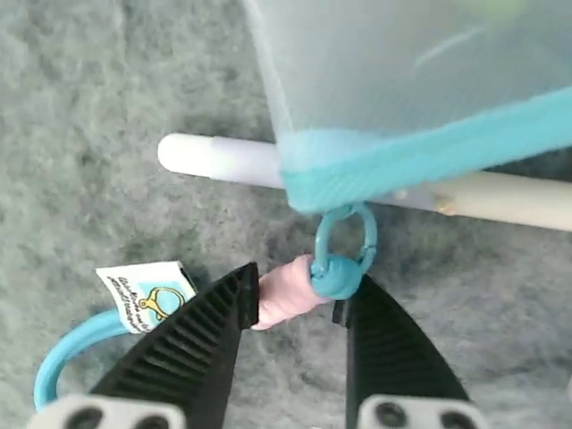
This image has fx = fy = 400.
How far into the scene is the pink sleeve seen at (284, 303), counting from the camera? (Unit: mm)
About 123 millimetres.
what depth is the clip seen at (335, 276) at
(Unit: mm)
It's 109 millimetres away.
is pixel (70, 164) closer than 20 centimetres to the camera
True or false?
true
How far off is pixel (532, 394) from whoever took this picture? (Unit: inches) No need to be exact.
5 inches from the camera.
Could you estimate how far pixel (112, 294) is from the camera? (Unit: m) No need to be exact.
Its depth is about 0.15 metres.
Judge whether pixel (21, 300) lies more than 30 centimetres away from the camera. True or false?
false
